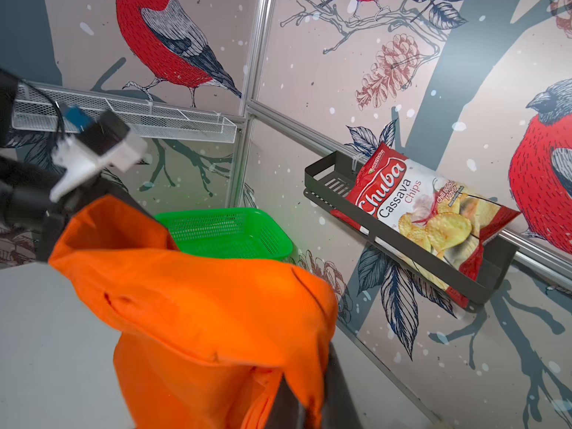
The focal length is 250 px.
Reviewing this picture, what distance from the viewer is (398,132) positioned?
0.551 meters

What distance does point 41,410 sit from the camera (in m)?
0.437

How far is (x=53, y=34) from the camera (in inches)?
21.57

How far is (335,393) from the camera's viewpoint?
0.067 m

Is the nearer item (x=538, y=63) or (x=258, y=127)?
(x=538, y=63)

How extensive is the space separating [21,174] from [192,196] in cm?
66.0

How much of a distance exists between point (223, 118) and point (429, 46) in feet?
1.906

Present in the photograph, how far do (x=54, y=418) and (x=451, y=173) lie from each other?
31.30 inches

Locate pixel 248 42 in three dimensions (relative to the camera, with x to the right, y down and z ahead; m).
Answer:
(-0.113, -0.501, 0.783)

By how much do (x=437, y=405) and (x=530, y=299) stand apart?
1.075 ft

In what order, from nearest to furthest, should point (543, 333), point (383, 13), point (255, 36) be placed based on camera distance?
1. point (543, 333)
2. point (383, 13)
3. point (255, 36)

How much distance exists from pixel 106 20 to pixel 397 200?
2.347 feet

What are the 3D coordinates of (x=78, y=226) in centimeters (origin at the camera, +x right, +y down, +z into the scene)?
(-19.0, 1.0, 25.4)

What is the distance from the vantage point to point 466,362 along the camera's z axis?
1.664 ft

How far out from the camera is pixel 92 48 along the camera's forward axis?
1.937 feet

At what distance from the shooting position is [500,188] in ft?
1.402

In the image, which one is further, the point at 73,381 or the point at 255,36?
the point at 255,36

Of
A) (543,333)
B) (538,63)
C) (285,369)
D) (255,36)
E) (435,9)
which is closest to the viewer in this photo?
(285,369)

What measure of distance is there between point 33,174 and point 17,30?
1.476ft

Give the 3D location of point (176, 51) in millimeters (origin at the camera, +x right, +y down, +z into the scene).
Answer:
(-282, -402, 684)

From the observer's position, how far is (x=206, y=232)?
85.3 centimetres

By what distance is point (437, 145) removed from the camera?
49.6cm

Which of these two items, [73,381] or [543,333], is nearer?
[543,333]
